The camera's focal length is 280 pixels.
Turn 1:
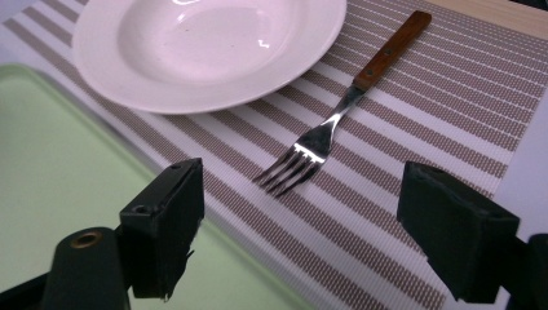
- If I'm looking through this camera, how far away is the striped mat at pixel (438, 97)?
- From where the picture was taken, the striped mat at pixel (438, 97) is about 199 millimeters away.
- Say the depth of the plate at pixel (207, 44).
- The estimated depth of the plate at pixel (207, 44) from the camera is 236 millimeters.
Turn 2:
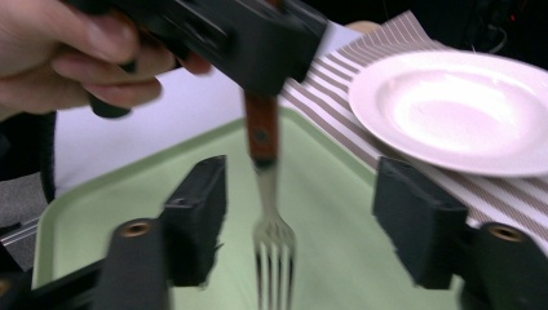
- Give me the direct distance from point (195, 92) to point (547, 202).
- Taking depth into account, point (195, 92) and point (547, 202) are 400 millimeters apart.
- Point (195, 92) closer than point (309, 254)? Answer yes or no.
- No
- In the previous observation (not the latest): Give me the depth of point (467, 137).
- In camera coordinates, point (467, 137) has a depth of 182 millimeters.
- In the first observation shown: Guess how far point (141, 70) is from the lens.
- The camera sees point (141, 70) at a depth of 211 millimeters.
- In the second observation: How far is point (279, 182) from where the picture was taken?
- From the lens, point (279, 182) is about 263 millimeters away.
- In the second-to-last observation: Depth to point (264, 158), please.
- As far as I can tell, point (264, 158) is 188 millimeters from the camera.
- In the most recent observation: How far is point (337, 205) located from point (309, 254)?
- Point (309, 254) lies at a distance from point (337, 205) of about 52 millimeters.
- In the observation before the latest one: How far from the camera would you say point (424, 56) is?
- Seen from the camera, point (424, 56) lies at a depth of 218 millimeters.
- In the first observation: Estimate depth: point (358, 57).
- Looking through the camera, point (358, 57) is about 224 millimeters away.
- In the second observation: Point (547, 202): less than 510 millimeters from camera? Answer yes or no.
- Yes
